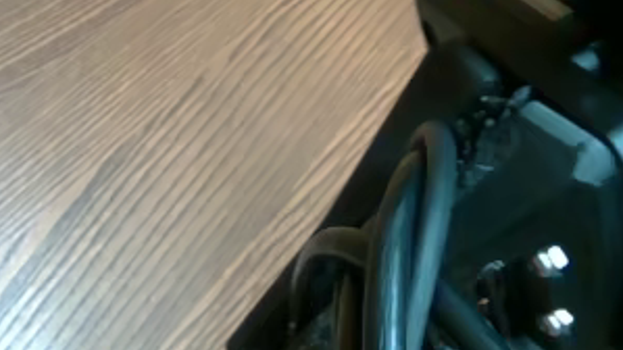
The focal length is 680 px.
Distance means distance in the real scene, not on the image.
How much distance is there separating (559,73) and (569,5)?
20 millimetres

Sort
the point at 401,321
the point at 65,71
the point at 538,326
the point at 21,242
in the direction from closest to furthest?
1. the point at 401,321
2. the point at 538,326
3. the point at 21,242
4. the point at 65,71

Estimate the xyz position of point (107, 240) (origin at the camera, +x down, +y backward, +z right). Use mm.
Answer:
(46, -491, -142)

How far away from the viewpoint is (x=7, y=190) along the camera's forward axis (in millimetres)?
481

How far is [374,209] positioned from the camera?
0.129m

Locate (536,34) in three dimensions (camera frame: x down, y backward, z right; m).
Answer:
(-0.027, -0.127, 0.043)

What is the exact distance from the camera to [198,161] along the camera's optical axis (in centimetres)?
54.4

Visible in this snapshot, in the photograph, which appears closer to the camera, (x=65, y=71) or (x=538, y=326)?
(x=538, y=326)

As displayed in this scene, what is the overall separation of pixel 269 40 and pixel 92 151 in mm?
193

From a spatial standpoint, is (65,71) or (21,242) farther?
(65,71)

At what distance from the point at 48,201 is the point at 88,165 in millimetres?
39

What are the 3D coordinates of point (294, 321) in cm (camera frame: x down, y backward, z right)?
(2.8, -12.7, -0.3)

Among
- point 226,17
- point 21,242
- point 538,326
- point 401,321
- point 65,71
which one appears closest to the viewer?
point 401,321

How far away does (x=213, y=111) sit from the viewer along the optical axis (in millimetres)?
568

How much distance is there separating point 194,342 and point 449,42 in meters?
0.392

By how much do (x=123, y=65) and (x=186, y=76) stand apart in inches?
1.94

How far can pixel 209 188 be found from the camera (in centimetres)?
53.7

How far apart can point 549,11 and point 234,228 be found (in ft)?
1.376

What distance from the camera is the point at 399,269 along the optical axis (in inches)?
3.57

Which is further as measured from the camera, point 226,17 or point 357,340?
point 226,17

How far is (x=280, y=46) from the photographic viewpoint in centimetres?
62.3

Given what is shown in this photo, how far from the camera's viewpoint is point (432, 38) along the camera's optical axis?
155mm

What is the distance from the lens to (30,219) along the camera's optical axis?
0.477 metres
